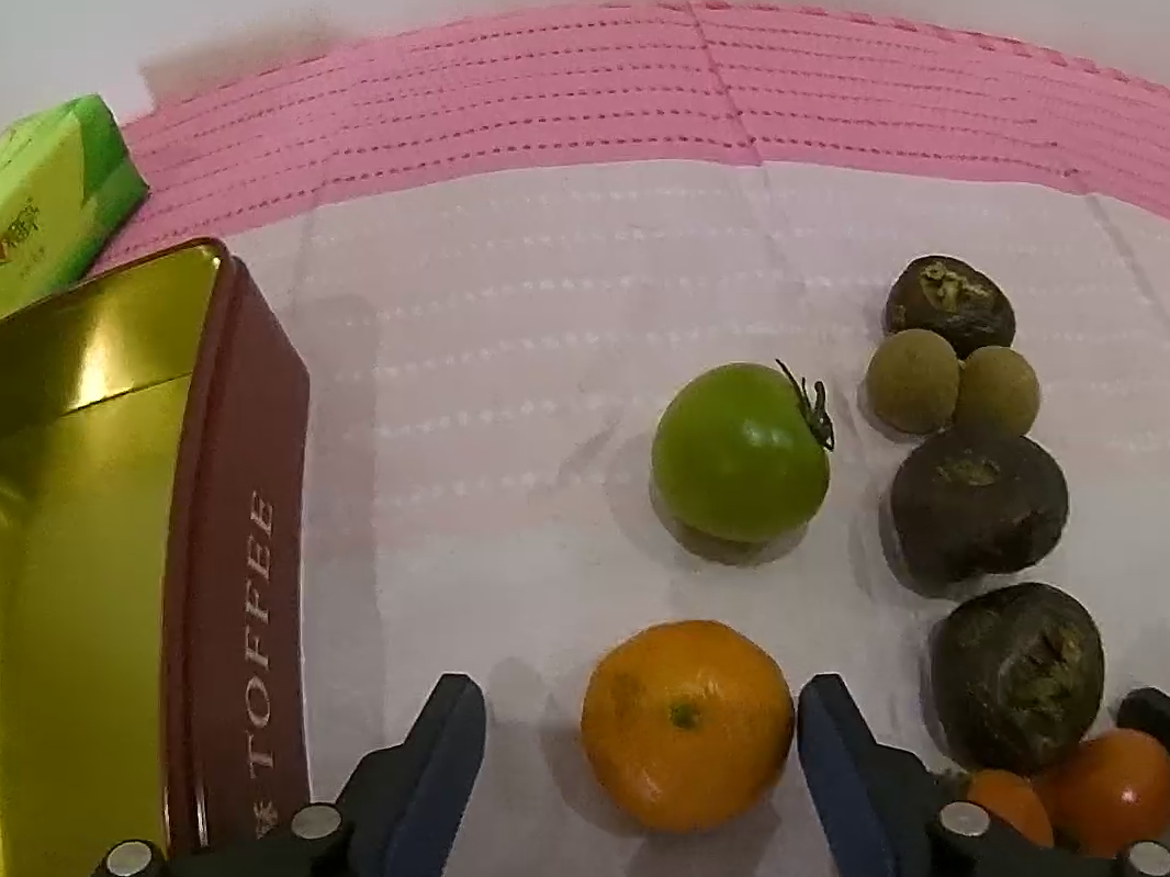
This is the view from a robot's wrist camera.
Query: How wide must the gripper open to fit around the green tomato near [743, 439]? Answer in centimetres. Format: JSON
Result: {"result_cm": 3.5}
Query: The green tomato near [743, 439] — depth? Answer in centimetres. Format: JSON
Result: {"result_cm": 12.7}
